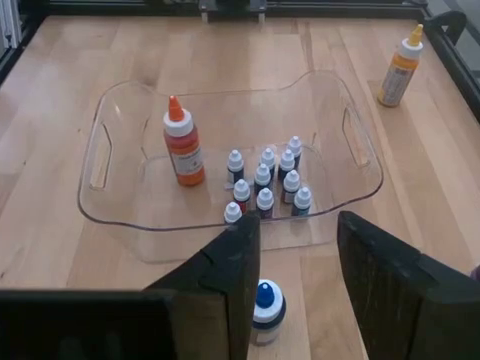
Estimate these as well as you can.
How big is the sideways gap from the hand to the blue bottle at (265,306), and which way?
Estimate: 11mm left.
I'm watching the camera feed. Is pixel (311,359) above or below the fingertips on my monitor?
Pixel (311,359) appears below the fingertips in the image.
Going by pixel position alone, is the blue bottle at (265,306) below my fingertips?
Yes.
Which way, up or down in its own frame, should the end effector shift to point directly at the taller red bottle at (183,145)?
Move the gripper down.
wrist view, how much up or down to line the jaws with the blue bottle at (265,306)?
109mm down in the wrist view.
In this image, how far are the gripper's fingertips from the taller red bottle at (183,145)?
Distance is 250mm.
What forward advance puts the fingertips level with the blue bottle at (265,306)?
It's 89mm.
